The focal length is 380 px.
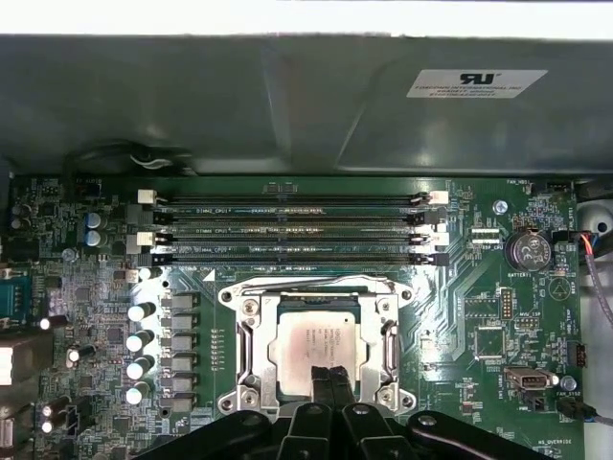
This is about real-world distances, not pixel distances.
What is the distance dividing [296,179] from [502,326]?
0.444ft

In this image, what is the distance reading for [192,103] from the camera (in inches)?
4.44

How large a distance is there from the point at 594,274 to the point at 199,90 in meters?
0.198

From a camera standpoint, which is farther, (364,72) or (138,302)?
(138,302)

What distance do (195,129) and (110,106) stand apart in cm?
3.1

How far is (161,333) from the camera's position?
0.642ft

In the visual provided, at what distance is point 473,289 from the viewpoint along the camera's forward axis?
20.2 centimetres

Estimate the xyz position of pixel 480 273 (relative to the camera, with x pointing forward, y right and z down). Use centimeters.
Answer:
(20.2, 9.3, 2.1)

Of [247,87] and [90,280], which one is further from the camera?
[90,280]

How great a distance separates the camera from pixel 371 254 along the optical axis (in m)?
0.199

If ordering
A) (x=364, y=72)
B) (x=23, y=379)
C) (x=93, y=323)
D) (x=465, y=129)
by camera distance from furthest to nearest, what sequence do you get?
(x=93, y=323) > (x=23, y=379) > (x=465, y=129) > (x=364, y=72)

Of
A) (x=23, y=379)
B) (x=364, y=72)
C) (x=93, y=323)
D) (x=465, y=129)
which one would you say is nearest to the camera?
(x=364, y=72)

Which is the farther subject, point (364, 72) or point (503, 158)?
point (503, 158)

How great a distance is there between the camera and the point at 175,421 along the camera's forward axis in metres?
0.194

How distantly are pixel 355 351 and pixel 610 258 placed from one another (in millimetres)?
164

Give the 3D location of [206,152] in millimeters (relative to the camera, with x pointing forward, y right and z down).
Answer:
(171, -45, -37)

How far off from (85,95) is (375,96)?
0.082 metres

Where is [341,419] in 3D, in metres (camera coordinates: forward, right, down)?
(0.113, 0.010, 0.056)

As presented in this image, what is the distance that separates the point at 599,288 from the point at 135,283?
23.3 centimetres

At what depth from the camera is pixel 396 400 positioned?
0.194 meters

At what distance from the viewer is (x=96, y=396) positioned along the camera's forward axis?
0.194 metres

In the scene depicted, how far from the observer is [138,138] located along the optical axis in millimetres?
151

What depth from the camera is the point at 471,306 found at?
0.201 meters
